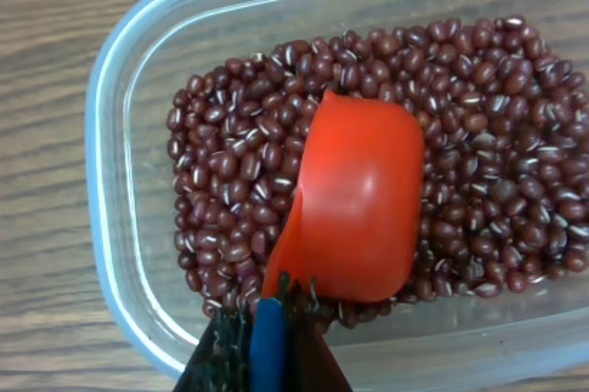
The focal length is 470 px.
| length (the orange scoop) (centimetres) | 5.6 |
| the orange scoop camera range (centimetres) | 11.9 |
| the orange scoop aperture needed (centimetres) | 3.4 |
